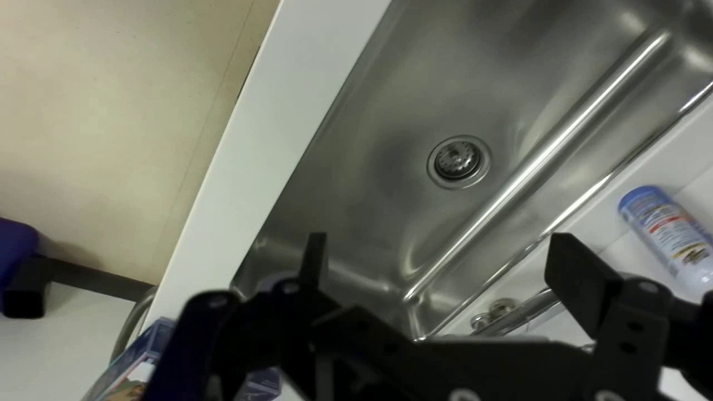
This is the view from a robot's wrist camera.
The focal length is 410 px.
- Give me the depth of the nozzle at pixel (x=520, y=313). (Unit: millimeters) A rough figure will do.
= 744
- Verify: the point at (x=422, y=185) has smaller depth from the camera than the point at (x=343, y=73). Reply YES or NO.
= NO
- Estimate how far from the lens the point at (x=645, y=324) is. (Unit: millimeters) A rough figure will do.
= 91
